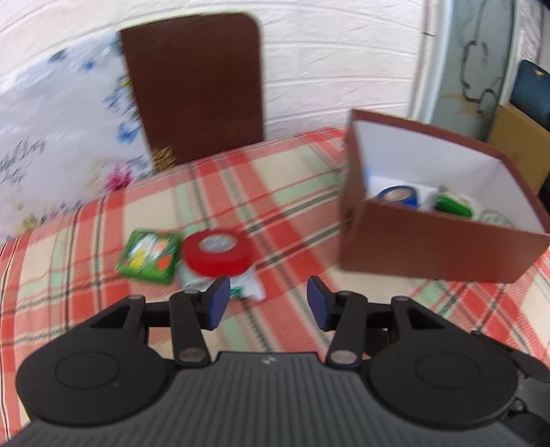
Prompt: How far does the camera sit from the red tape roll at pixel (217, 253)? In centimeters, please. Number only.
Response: 23.4

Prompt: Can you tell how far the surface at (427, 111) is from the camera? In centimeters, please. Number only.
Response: 58.4

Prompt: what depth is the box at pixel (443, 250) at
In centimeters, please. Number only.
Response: 19.8

